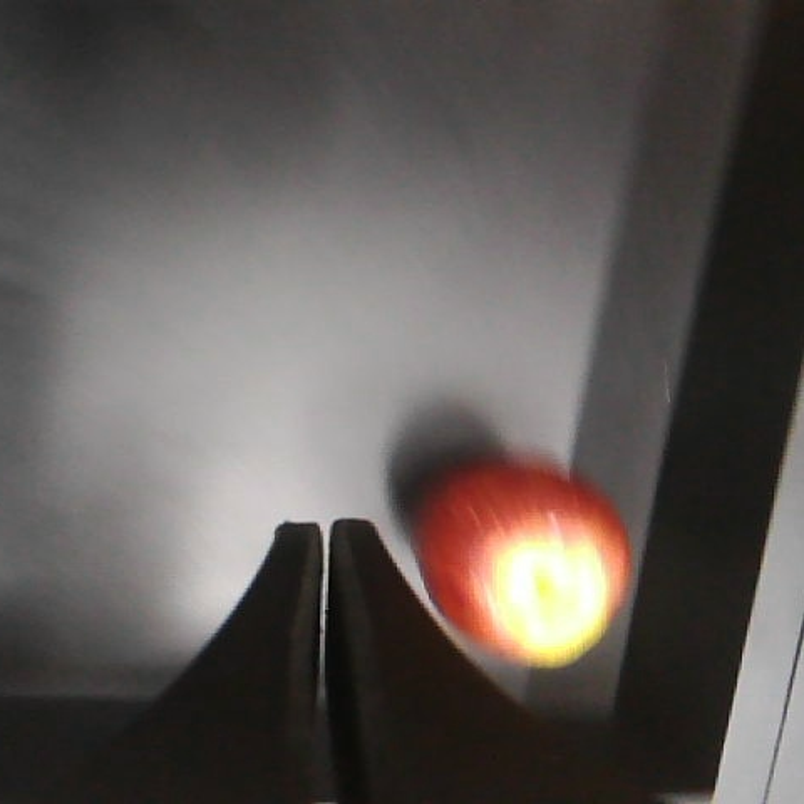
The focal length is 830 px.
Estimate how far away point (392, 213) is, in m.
0.34
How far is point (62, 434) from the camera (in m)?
0.33
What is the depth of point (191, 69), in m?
0.32
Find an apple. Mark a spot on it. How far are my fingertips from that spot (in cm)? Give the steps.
Where the fingertips would meet: pixel (321, 582), depth: about 12.0 cm
Apple: pixel (520, 545), depth: about 29.9 cm
Ahead = object depth - fingertip depth = 29.9 - 12.0 = 17.9 cm
Right of the fingertips: about 7.1 cm
Down from the fingertips: about 3.1 cm
Straight-line distance = sqrt(ahead^2 + right^2 + down^2) = sqrt(17.9^2 + 7.1^2 + 3.1^2) = 19.5 cm
